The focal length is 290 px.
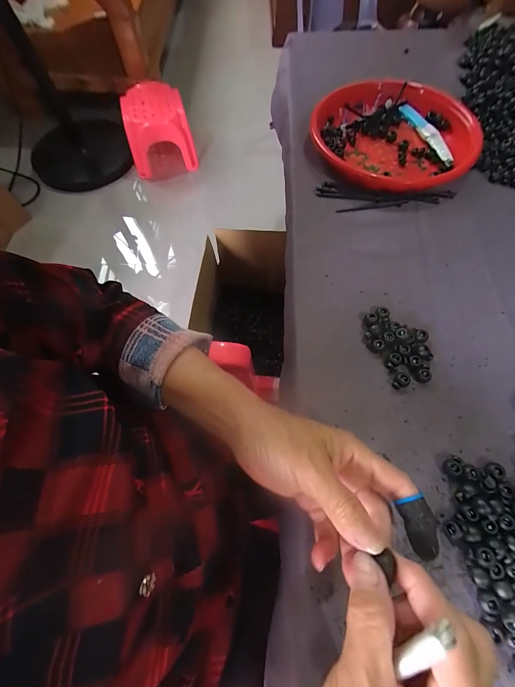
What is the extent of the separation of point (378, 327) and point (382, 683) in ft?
0.928

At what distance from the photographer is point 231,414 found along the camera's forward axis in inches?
8.81

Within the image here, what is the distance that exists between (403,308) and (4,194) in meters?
1.310

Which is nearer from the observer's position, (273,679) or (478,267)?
(273,679)

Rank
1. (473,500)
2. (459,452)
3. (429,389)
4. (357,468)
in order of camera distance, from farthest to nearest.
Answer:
(429,389) > (459,452) > (473,500) > (357,468)

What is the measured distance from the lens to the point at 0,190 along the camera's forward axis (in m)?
0.994

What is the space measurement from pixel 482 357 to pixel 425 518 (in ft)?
0.760

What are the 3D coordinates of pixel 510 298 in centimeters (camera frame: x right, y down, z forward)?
(31.4, -5.6, 36.2)

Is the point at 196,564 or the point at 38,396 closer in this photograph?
the point at 38,396

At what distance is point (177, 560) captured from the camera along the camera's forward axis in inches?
9.25

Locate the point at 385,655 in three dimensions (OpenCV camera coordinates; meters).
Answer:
(0.062, 0.151, 0.141)

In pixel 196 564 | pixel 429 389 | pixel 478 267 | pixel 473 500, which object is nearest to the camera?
pixel 196 564

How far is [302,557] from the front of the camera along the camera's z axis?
0.258 meters

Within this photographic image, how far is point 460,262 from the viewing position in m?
0.383

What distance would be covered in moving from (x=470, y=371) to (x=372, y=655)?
0.951 feet

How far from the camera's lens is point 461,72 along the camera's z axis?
1.943 ft

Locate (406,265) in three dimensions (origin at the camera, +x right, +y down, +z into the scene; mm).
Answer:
(198, -103, 387)

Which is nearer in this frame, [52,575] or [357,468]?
[52,575]

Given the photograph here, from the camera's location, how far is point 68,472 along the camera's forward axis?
173mm

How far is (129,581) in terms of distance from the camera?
0.600ft

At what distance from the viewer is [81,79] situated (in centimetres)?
119.6

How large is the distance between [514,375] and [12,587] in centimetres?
45.4

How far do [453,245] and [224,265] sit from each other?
57.3 cm
